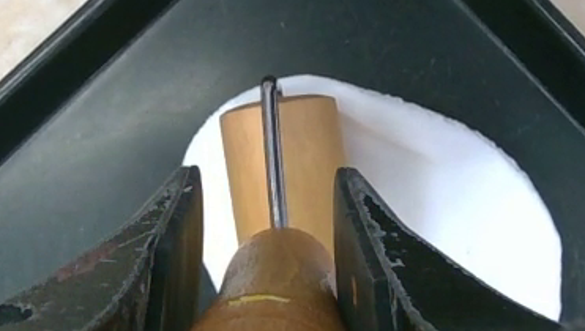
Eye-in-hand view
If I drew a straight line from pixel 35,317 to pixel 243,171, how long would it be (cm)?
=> 13.6
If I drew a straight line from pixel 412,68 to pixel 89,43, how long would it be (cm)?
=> 12.0
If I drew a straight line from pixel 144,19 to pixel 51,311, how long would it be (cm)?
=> 18.9
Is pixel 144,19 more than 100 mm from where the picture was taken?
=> Yes.
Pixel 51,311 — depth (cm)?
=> 7.4
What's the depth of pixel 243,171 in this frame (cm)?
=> 21.0
